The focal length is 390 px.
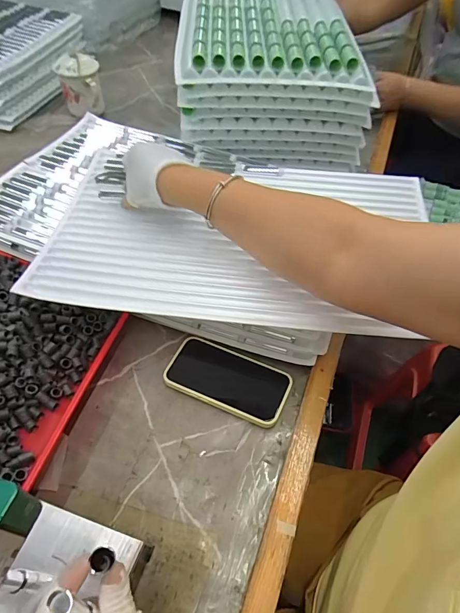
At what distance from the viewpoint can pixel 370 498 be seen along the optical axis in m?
0.446

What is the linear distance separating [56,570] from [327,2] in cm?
108.1

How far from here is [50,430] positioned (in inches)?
17.57

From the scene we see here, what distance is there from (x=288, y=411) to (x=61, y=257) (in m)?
0.328

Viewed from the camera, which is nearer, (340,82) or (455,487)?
(455,487)

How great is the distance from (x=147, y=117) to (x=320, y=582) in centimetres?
94.4

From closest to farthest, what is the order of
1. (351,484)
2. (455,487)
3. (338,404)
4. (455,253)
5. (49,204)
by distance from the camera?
1. (455,487)
2. (455,253)
3. (351,484)
4. (49,204)
5. (338,404)

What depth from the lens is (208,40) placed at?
0.658m

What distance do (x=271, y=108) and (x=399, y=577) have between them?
0.652 metres

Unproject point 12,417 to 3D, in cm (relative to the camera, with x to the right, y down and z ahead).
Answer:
(-23.9, 12.4, 42.8)

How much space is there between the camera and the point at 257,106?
0.656m

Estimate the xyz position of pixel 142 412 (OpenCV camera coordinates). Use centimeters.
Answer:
(-10.4, 12.9, 45.9)

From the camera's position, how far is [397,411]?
0.766 metres

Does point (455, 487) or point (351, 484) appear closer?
point (455, 487)

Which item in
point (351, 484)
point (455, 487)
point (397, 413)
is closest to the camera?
point (455, 487)

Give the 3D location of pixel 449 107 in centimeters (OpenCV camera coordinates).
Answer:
(47.8, -42.5, 87.0)

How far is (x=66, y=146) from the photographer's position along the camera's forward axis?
0.663m

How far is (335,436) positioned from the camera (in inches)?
39.75

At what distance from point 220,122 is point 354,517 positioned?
0.624m

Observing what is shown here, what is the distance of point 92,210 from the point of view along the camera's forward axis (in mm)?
544

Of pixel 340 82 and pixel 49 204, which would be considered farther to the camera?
pixel 340 82

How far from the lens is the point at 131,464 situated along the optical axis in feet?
1.374

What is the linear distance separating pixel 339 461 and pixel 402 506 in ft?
2.555
